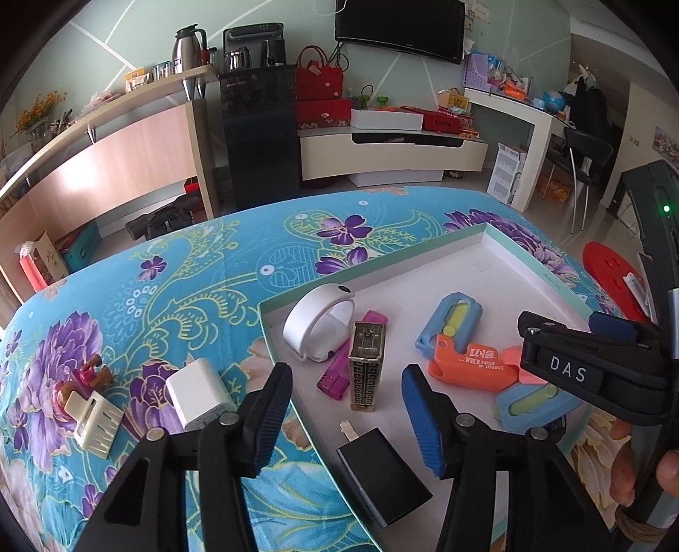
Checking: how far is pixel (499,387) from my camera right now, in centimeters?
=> 15.4 centimetres from the camera.
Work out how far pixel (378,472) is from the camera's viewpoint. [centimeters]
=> Roughly 10.2 centimetres.
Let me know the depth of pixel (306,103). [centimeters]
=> It's about 114.5 centimetres away.
